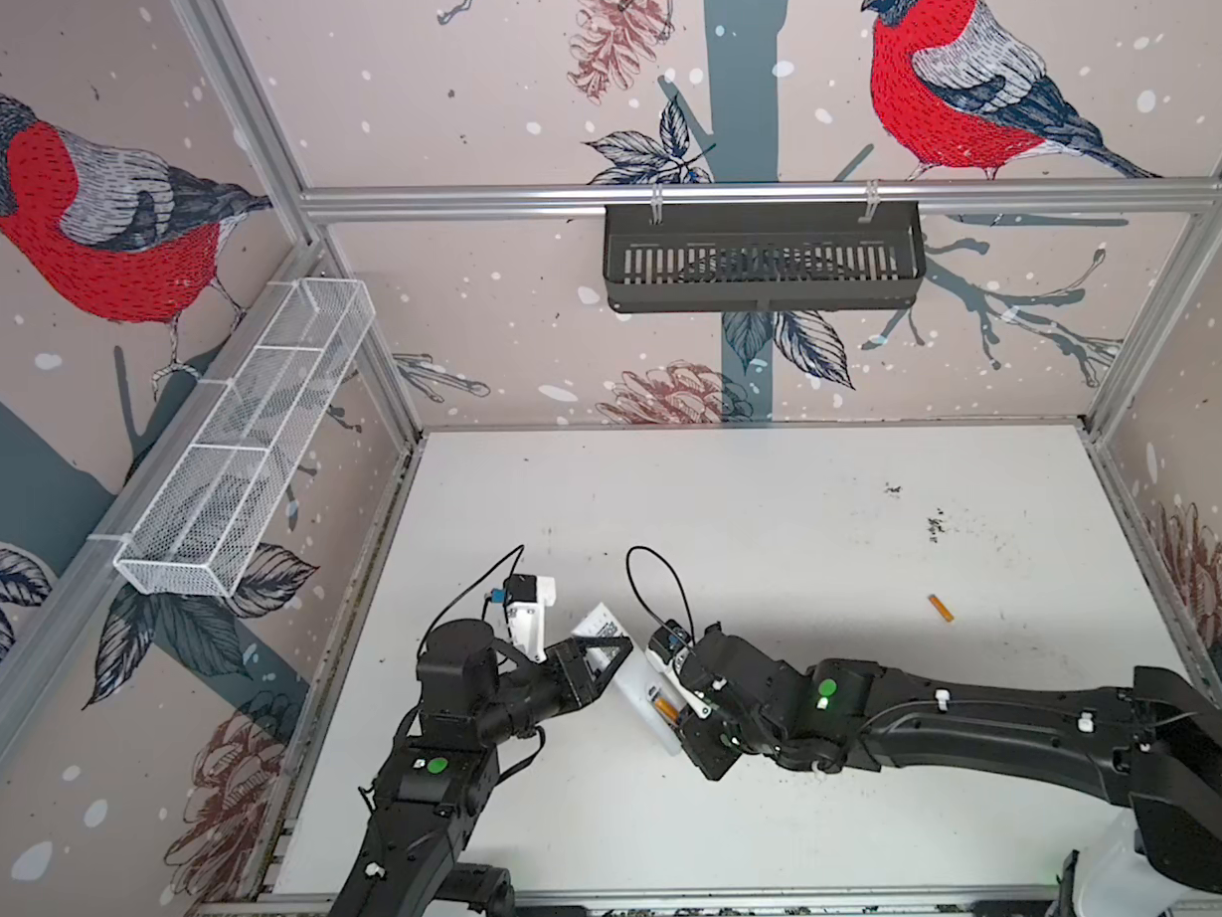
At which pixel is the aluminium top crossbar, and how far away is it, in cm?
(860, 199), 94.2 cm
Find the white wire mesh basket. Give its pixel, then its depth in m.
(252, 423), 0.827 m
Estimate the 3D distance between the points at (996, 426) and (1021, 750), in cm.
89.6
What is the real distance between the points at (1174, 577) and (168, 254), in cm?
136.3
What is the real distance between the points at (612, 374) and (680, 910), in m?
0.798
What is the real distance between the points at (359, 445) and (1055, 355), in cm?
113.8
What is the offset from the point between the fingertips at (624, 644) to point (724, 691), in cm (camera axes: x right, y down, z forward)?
10.7, -0.6, -20.3
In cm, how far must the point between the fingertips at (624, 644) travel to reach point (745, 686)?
23.6
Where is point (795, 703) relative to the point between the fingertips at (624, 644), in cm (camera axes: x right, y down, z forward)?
16.8, 1.1, -17.8
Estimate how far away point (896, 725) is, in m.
0.530
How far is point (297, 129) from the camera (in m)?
0.916
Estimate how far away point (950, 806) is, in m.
0.833
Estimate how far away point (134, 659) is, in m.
0.714
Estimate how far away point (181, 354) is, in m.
0.788
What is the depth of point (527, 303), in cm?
112.1
